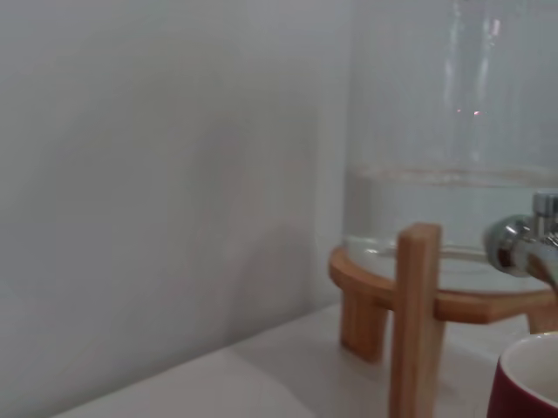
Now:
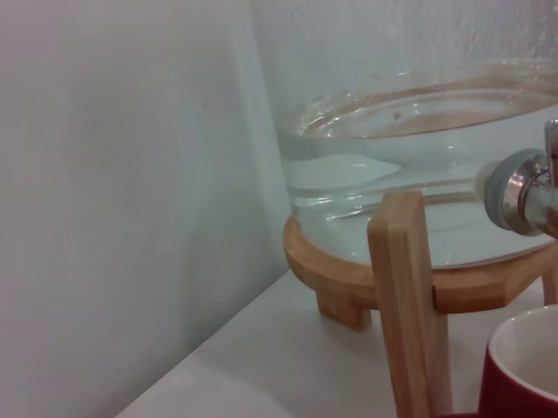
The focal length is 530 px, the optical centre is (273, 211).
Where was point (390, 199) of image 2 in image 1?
[417, 225]
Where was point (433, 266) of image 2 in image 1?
[439, 287]
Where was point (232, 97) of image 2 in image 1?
[309, 156]
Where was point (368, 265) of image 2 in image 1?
[391, 278]
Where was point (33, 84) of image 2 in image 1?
[179, 106]
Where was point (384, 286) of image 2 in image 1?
[401, 280]
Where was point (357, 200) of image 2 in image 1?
[393, 233]
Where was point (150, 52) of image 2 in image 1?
[260, 106]
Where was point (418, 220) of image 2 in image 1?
[434, 241]
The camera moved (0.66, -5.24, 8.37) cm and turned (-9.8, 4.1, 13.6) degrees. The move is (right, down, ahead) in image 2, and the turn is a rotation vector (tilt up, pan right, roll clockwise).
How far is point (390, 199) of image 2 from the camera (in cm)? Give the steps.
Match in image 1: (417, 225)
Lens distortion: small
With the camera's turn undone = (417, 225) rotated by (9.8, -4.1, -13.6) degrees = (368, 105)
Shift in y = 105 - 199 = -94 px
Pixels from centre = 105 - 211 = -106 px
Depth = (focal length · move down - pixels from centre · move ahead) / shift = (530 · (-5.24) - (-106) · 8.37) / (-94) = (-2777.2 - (-887.22)) / (-94) = -1889.98 / (-94) = 20.1 cm
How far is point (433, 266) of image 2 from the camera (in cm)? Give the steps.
Match in image 1: (439, 287)
Lens distortion: small
With the camera's turn undone = (439, 287) rotated by (9.8, -4.1, -13.6) degrees = (400, 160)
Shift in y = 160 - 266 = -106 px
Pixels from centre = 160 - 211 = -51 px
Depth = (focal length · move down - pixels from centre · move ahead) / shift = (530 · (-5.24) - (-51) · 8.37) / (-106) = (-2777.2 - (-426.87)) / (-106) = -2350.33 / (-106) = 22.2 cm
